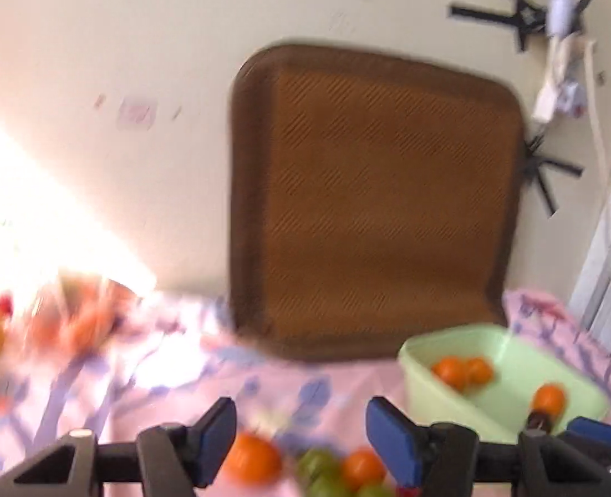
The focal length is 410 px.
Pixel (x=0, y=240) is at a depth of 289 mm.
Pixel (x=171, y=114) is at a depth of 367 mm.
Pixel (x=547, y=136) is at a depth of 516 mm.
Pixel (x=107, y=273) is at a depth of 390 mm.
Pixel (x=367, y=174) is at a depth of 438 mm.
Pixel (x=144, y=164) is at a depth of 375 mm.
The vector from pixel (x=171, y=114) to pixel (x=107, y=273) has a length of 172 mm.
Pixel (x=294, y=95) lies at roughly 382 mm from the camera.
